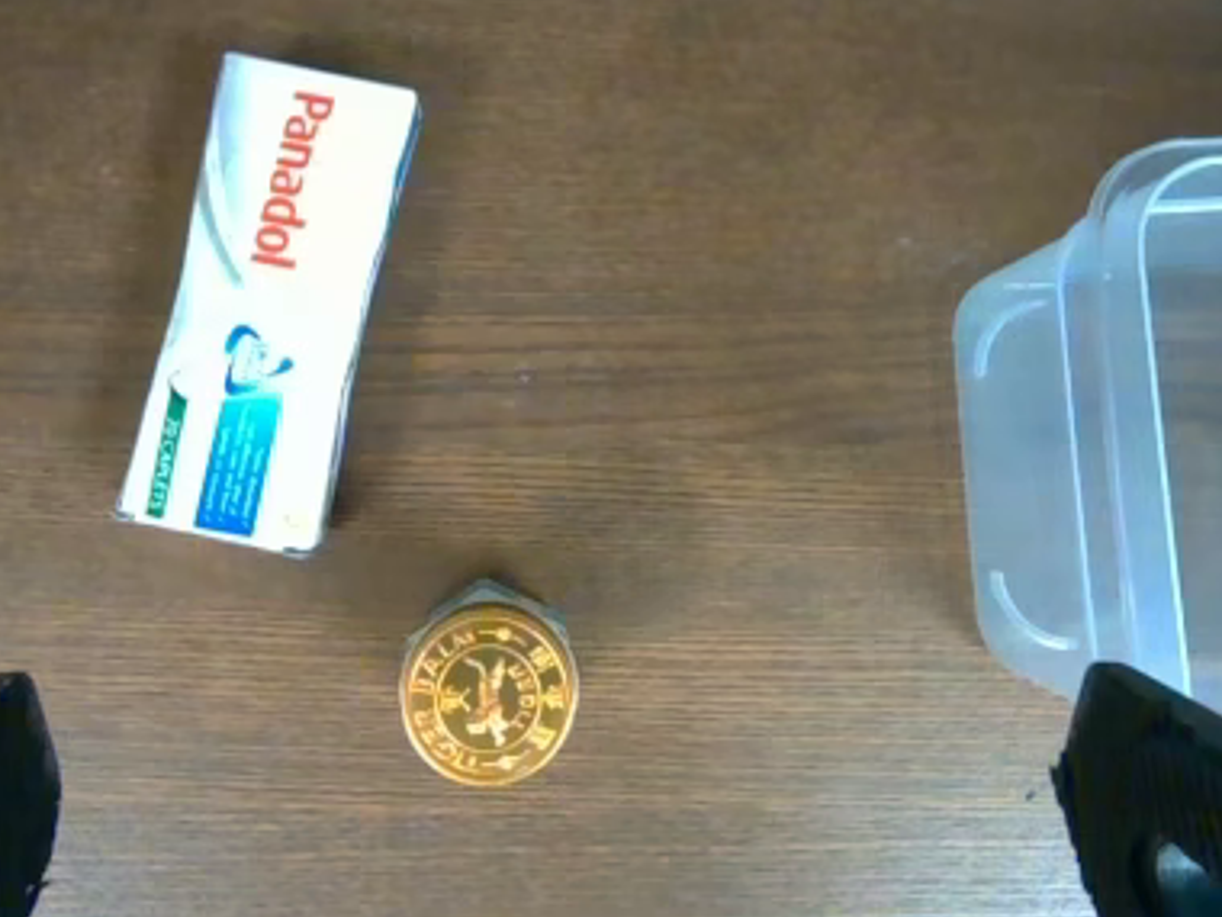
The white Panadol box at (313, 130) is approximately 4.6 centimeters in width.
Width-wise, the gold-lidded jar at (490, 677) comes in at 4.1 centimeters.
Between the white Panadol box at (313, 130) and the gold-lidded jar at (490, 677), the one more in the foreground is the gold-lidded jar.
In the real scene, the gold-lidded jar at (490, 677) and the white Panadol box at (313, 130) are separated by 14.2 centimeters, point to point.
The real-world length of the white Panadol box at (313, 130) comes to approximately 11.8 centimeters.
